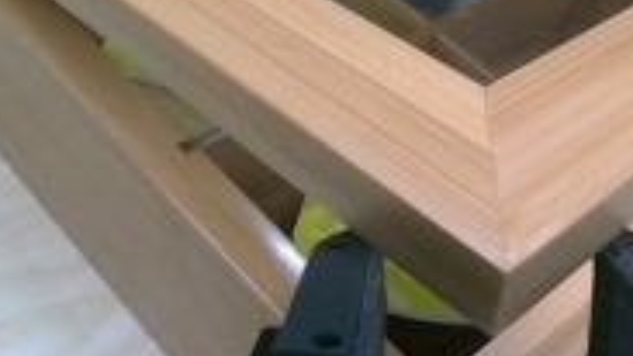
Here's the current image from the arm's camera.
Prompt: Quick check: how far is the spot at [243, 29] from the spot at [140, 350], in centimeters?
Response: I'd say 12.3 cm.

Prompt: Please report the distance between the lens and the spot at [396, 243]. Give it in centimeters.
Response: Roughly 8.8 cm.

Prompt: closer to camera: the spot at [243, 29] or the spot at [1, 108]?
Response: the spot at [243, 29]

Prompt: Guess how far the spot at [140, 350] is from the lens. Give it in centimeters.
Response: Approximately 20.4 cm.

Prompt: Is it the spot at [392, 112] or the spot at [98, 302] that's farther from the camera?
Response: The spot at [98, 302] sits farther back.

